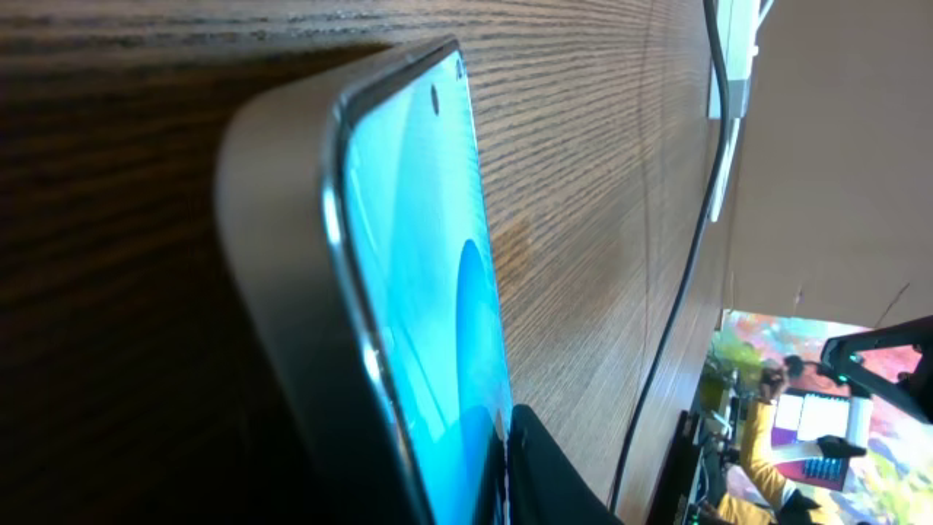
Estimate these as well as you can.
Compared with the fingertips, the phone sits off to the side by 11 millimeters to the left.
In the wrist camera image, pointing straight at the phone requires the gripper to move up.
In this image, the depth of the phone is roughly 50 millimeters.
